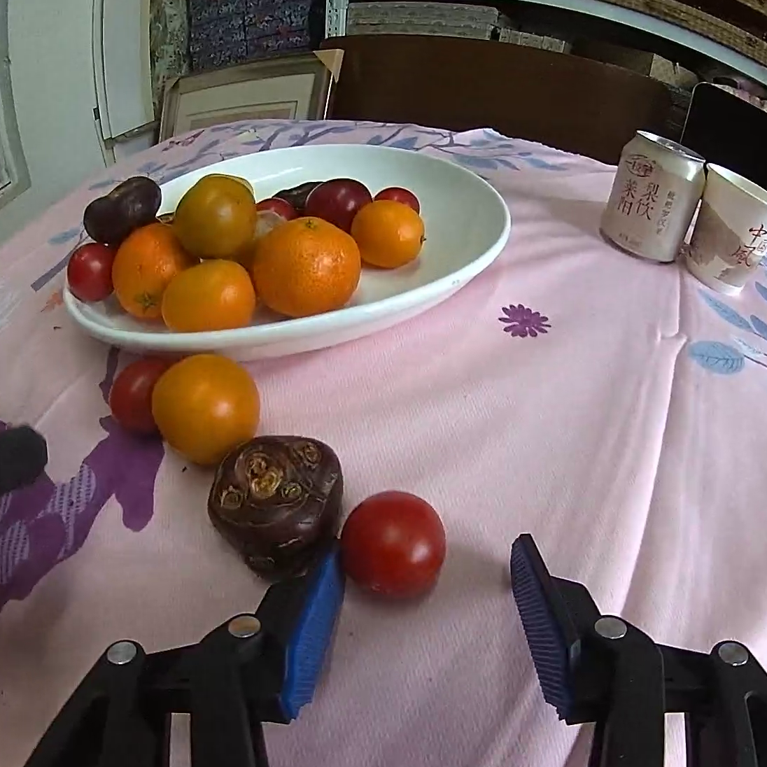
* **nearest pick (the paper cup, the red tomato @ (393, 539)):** the red tomato
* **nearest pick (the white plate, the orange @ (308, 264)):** the orange
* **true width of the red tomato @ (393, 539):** 28 mm
